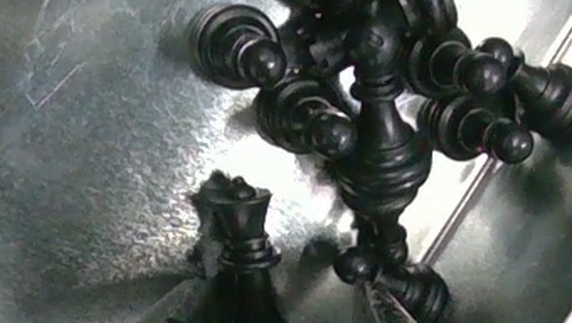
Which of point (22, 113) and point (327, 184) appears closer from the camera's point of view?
point (22, 113)

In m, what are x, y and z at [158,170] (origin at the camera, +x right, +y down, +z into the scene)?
(-0.025, 0.002, 0.143)

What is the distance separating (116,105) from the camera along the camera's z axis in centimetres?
13.8

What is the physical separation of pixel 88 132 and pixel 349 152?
4.9 centimetres

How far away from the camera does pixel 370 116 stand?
139mm

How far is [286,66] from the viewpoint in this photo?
133 mm

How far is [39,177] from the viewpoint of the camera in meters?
0.137

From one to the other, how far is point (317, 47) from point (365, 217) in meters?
0.038

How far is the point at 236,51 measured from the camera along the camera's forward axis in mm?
132

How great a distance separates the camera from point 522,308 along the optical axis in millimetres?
133

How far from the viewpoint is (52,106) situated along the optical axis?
134mm

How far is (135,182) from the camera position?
0.143 m

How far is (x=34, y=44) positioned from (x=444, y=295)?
0.095m

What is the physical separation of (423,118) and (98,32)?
65 millimetres

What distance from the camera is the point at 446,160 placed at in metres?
0.159

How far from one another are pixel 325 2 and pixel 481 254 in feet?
0.203

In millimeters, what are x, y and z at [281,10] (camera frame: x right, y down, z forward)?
(-1, -29, 141)

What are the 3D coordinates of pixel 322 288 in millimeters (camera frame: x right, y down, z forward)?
(8, 28, 160)

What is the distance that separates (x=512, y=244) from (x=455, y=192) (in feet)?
0.069
